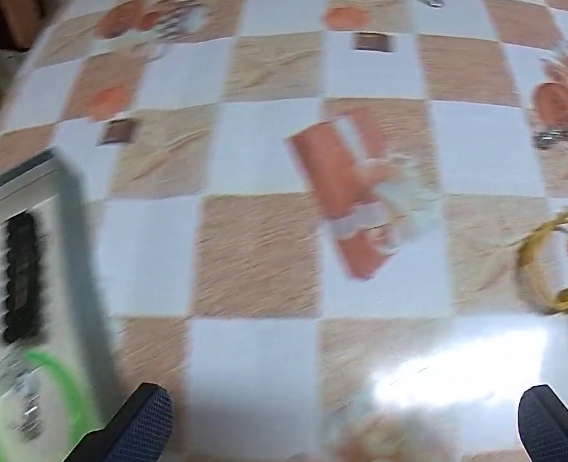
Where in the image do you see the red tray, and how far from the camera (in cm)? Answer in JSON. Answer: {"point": null, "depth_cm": null}
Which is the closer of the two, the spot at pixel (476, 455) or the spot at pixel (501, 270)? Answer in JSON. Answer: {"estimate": "spot at pixel (476, 455)"}
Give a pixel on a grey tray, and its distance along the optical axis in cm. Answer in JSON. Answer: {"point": [67, 211], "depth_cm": 20.6}
